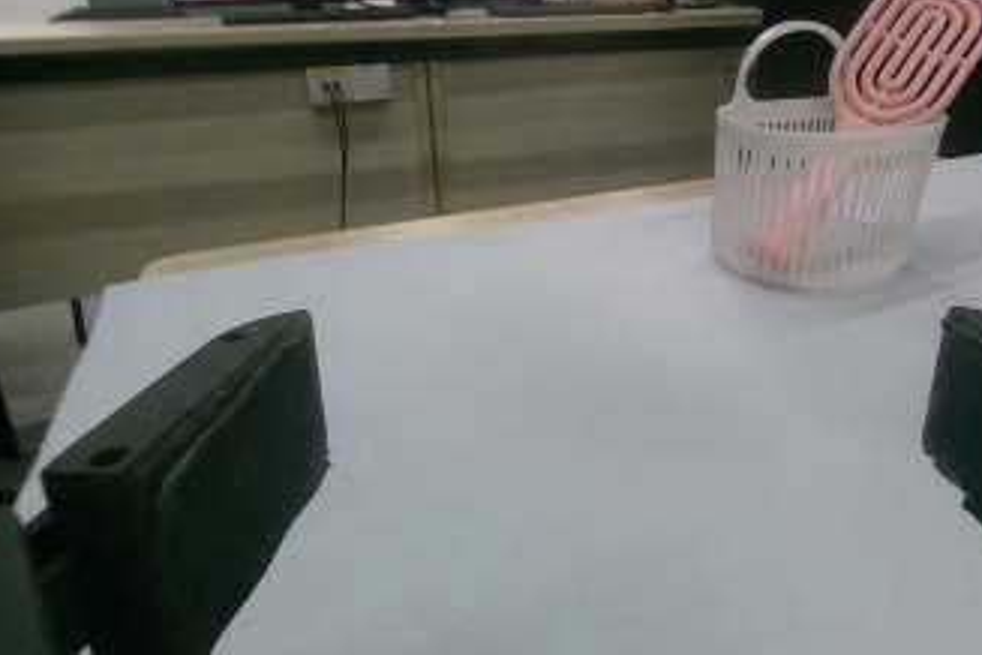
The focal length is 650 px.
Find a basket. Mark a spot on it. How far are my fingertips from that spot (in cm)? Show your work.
Where the fingertips would meet: pixel (614, 338), depth ≈ 11.4 cm
Basket: pixel (818, 187), depth ≈ 34.7 cm
Forward = object depth − fingertip depth = 34.7 − 11.4 = 23.3 cm
Right of the fingertips ≈ 12.8 cm
Down from the fingertips ≈ -6.5 cm
Total distance = √(forward² + right² + down²) = √(23.3² + 12.8² + (-6.5)²) = 27.4 cm
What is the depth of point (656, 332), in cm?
34.3
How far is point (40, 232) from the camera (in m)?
1.27
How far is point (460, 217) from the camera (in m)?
0.56
